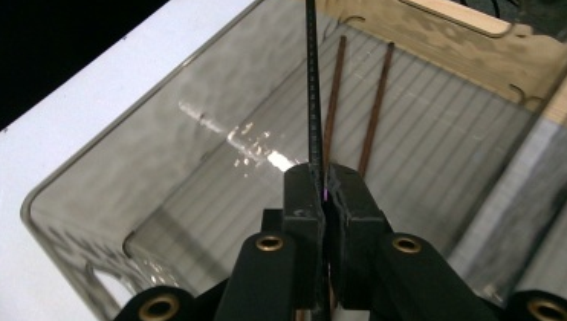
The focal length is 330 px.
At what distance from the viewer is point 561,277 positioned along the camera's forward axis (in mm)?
172

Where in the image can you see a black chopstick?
(312, 97)

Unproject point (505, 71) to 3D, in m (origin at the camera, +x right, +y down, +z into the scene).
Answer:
(0.150, -0.061, 0.224)

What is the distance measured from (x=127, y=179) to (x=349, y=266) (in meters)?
0.16

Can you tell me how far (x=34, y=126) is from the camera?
0.888 ft

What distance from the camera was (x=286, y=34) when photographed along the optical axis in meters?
0.23

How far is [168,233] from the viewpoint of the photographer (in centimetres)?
21.3

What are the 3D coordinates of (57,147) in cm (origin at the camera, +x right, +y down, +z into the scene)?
(-17.6, -1.0, 25.8)

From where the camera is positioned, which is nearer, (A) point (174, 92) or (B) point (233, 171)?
(A) point (174, 92)

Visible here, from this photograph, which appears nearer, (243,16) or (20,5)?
(243,16)

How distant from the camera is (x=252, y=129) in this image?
0.24 m

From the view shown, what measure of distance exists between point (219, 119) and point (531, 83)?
0.682 ft

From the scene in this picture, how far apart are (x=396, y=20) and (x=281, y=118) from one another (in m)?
0.12

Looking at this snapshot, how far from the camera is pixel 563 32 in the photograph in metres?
0.19

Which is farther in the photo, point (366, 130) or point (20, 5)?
point (20, 5)

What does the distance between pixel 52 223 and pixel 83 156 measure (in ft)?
0.11

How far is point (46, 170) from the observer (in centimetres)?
24.9

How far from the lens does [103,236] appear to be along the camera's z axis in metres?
0.20
